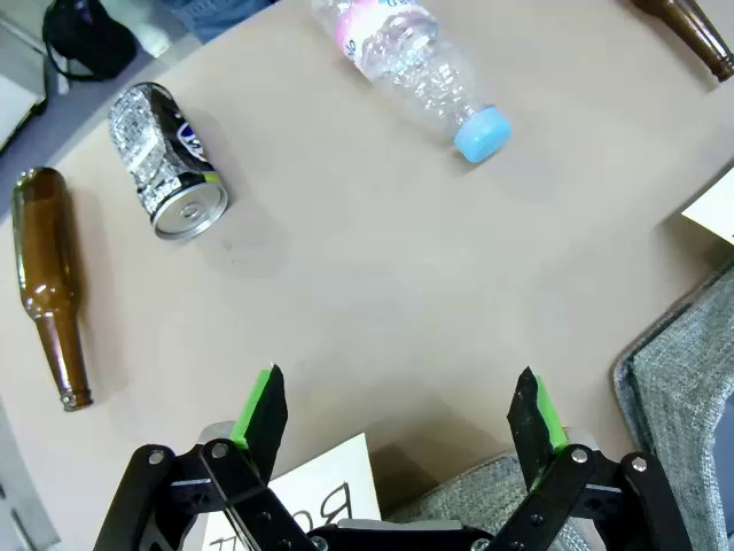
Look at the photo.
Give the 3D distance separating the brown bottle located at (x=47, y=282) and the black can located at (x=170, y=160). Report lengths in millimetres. That's roughly 135 millimetres.
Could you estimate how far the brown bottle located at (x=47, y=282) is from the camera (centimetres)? 23.7 centimetres from the camera.
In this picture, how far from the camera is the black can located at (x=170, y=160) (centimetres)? The camera is 22.1 centimetres from the black can located at (x=170, y=160).
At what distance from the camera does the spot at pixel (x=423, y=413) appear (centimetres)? 23.3 centimetres, roughly.
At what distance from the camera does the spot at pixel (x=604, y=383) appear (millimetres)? Roughly 217 millimetres.
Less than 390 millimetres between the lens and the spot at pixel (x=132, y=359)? Yes.
